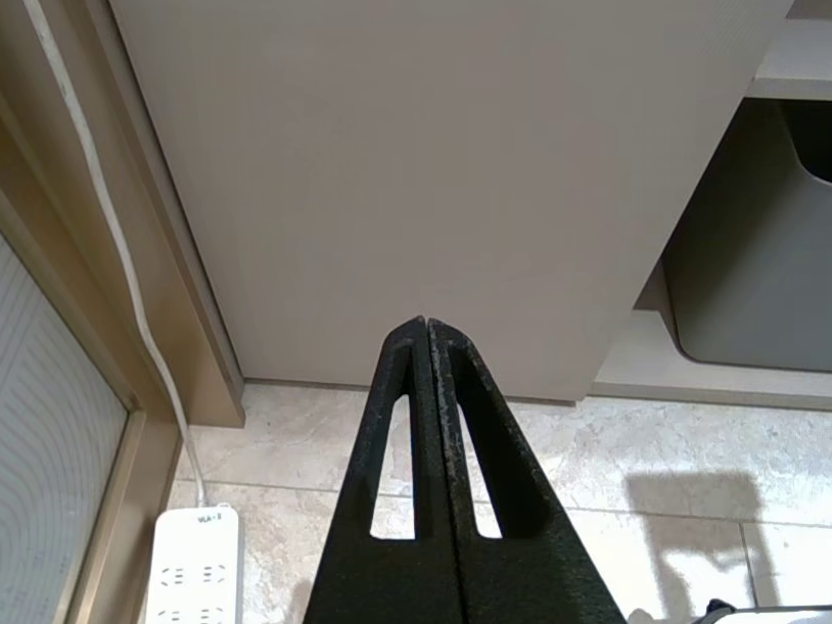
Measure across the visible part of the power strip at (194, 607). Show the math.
Actual size ≈ 9.7 cm
Edges: (145, 605), (240, 610)
Apparent size = √((240 - 145)² + (610 - 605)²) = 95 px
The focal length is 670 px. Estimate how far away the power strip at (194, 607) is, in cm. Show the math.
Depth = focal length × actual size / apparent size = 670 × 9.7 / 95 = 68.4 cm
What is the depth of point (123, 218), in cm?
50.6
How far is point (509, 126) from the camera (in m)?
0.47
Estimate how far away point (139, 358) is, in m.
0.67
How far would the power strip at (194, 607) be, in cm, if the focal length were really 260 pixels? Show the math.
Depth = focal length × actual size / apparent size = 260 × 9.7 / 95 = 26.5 cm
